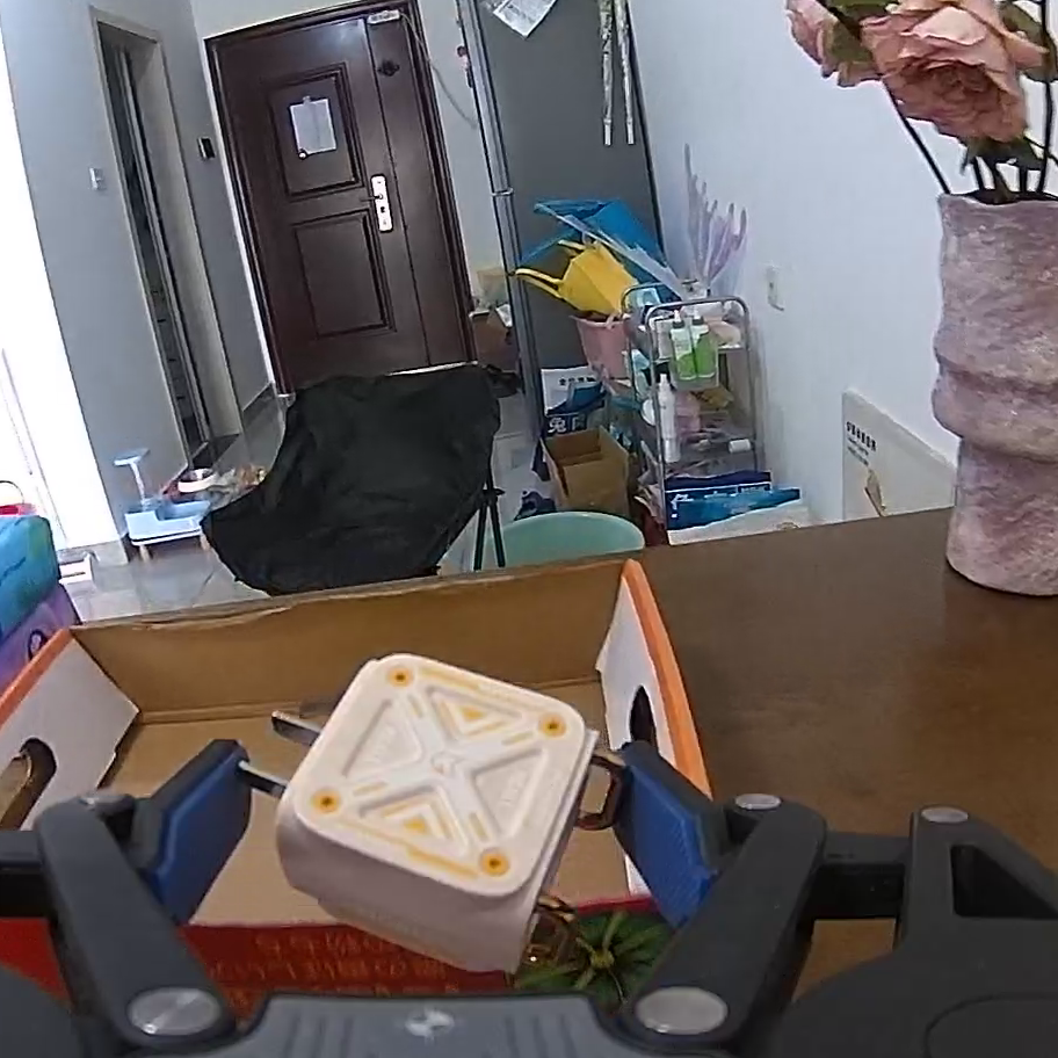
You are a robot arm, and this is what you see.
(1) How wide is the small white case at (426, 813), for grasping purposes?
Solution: 3.9 centimeters.
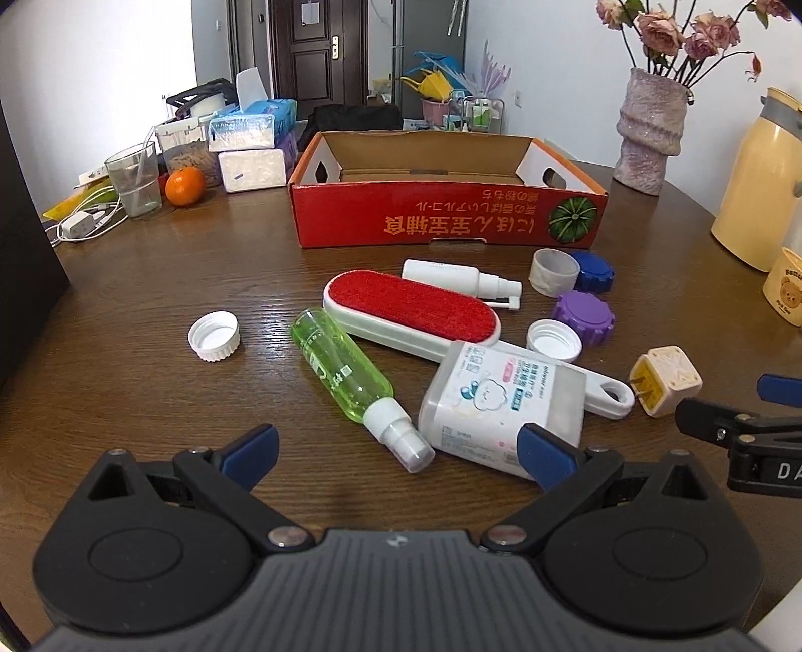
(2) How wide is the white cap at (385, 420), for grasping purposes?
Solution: 1.7 centimeters.
